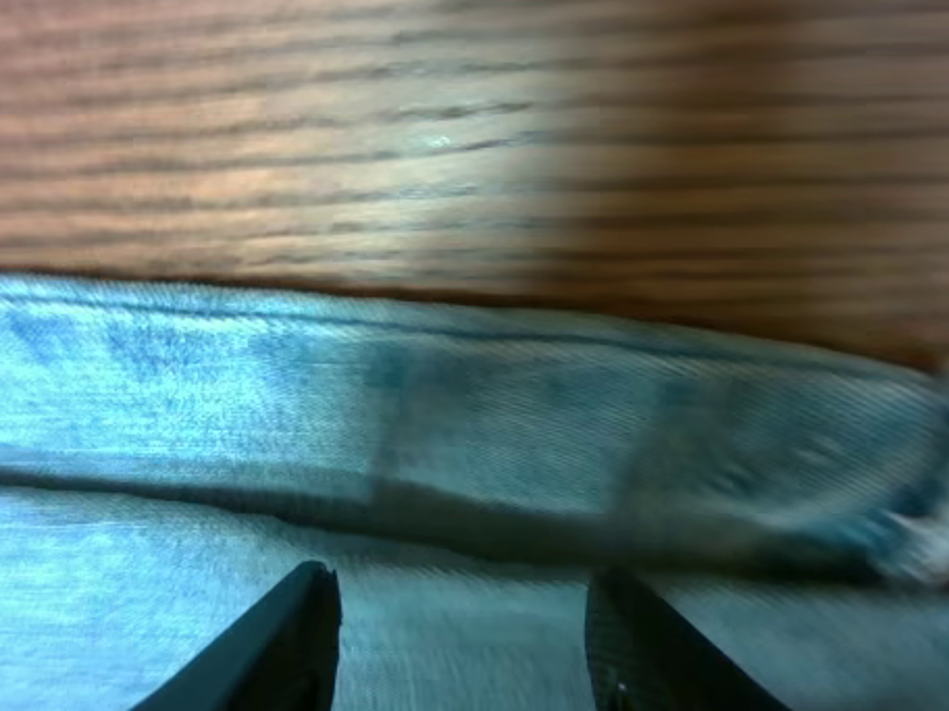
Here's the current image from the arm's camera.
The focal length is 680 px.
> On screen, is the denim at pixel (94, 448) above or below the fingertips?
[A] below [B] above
B
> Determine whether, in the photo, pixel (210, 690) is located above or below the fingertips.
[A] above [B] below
B
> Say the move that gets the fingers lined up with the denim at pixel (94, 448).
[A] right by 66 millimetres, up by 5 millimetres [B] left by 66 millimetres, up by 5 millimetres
B
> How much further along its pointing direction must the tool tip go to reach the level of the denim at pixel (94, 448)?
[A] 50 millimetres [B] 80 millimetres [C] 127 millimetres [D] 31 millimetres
D
